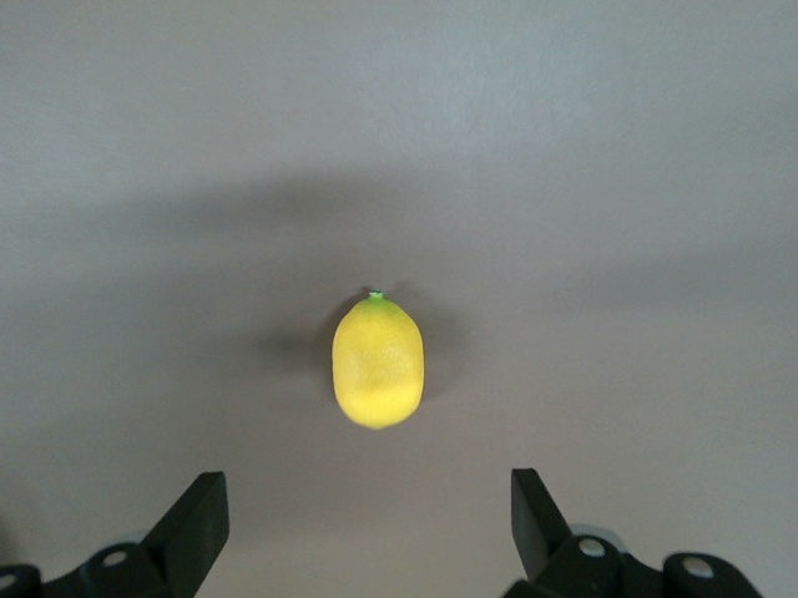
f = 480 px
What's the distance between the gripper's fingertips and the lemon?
About 0.130 m.
